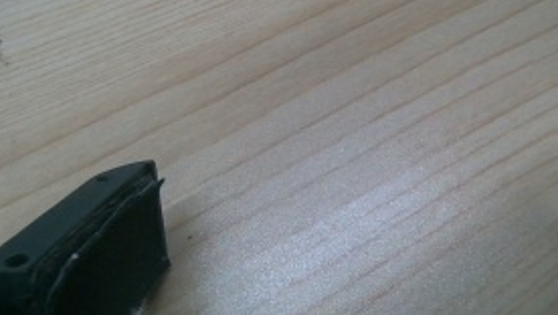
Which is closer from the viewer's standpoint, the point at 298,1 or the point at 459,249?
the point at 459,249

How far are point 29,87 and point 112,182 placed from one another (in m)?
0.070

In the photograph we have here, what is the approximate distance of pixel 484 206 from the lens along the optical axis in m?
0.102

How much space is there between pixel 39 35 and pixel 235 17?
0.059 meters

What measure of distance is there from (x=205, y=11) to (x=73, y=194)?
81 millimetres

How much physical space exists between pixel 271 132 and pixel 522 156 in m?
0.065

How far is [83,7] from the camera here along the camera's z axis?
0.465 feet

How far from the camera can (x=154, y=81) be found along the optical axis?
5.00 inches

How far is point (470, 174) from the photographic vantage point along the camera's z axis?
4.18 inches

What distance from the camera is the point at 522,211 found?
101 millimetres

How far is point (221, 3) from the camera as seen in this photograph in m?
0.138

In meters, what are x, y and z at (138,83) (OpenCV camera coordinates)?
(-0.039, -0.021, 0.127)

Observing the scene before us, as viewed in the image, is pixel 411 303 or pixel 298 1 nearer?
pixel 411 303

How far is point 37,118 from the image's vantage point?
12.5cm

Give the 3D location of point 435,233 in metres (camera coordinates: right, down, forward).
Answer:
(0.037, 0.018, 0.101)

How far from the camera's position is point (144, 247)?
0.081 m

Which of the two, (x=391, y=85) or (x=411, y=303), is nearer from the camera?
(x=411, y=303)

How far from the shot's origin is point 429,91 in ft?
0.385

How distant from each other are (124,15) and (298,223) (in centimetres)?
8.5

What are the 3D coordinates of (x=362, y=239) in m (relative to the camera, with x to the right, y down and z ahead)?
(0.020, 0.019, 0.102)

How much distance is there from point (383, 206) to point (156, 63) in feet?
0.249
